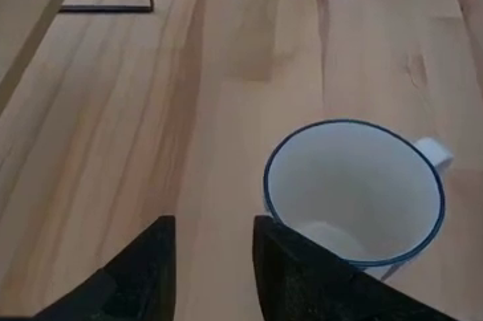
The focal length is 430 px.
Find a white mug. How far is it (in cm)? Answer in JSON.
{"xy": [354, 191], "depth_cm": 26.0}
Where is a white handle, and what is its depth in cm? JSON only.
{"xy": [431, 147], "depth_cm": 23.5}
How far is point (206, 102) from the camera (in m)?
0.397
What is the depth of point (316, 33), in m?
0.435
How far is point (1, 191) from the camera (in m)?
0.362
